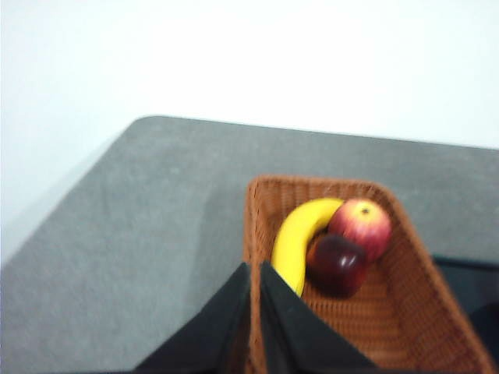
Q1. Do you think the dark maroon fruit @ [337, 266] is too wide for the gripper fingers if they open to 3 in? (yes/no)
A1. no

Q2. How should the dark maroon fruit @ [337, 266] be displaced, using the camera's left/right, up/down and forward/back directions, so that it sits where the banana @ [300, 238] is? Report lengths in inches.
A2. left: 1.2, up: 0.8, forward: 1.8

